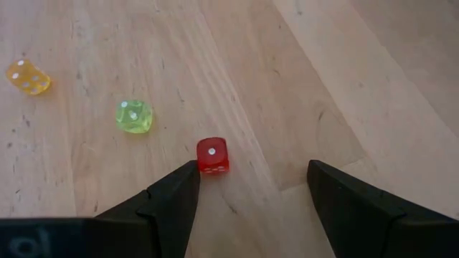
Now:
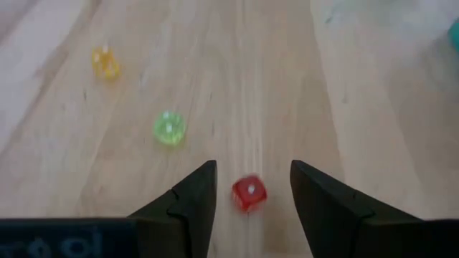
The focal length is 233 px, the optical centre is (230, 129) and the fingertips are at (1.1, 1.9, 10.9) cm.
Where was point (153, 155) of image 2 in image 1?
[131, 150]
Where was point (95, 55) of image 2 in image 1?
[12, 73]
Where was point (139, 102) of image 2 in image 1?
[90, 103]
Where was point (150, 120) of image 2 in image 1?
[111, 116]
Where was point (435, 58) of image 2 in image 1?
out of view
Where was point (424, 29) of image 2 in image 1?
out of view
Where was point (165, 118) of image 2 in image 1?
[125, 107]
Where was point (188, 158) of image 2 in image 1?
[170, 137]
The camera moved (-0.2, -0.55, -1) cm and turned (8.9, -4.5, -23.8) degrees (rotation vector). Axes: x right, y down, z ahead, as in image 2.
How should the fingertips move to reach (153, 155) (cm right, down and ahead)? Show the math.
Match in image 1: (131, 150)
Lens distortion: small
Corrected for the turn = (131, 150) rotated by (-8.9, 4.5, 23.8) degrees = (143, 147)
Shift in x = 143 - 153 = -10 px
Pixels from centre = 143 - 230 = -87 px
Depth = (focal length × move right - pixels from centre × move ahead) / shift = (233 × (-0.2) - (-87) × (-1)) / (-10) = (-46.6 - 87) / (-10) = -133.6 / (-10) = 13.4 cm
Right of the camera = (x - centre x) × depth / focal length = (153 - 230) × 13.4 / 233 = -4.4 cm
Down from the camera = (y - centre y) × depth / focal length = (155 - 129) × 13.4 / 233 = 1.5 cm
Offset = (right, down, depth) - fingertips = (-4.4, 1.5, 13.4) - (1.1, 1.9, 10.9) = (-5.5, -0.4, 2.5) cm
If I closed now, would that point be between the fingertips? no
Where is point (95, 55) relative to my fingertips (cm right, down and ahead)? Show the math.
Match in image 1: (12, 73)
Lens distortion: small
Corrected for the turn = (12, 73) rotated by (-8.9, 4.5, 23.8) degrees = (82, 41)
Shift in y = 41 - 55 = -14 px
Pixels from centre = 41 - 129 = -88 px
Depth = (focal length × move down - pixels from centre × move ahead) / shift = (233 × (-0.55) - (-88) × (-1)) / (-14) = (-128.15 - 88) / (-14) = -216.15 / (-14) = 15.4 cm
Right of the camera = (x - centre x) × depth / focal length = (95 - 230) × 15.4 / 233 = -8.9 cm
Down from the camera = (y - centre y) × depth / focal length = (55 - 129) × 15.4 / 233 = -4.9 cm
Offset = (right, down, depth) - fingertips = (-8.9, -4.9, 15.4) - (1.1, 1.9, 10.9) = (-10.0, -6.8, 4.5) cm
If I closed now, would that point be between the fingertips? no
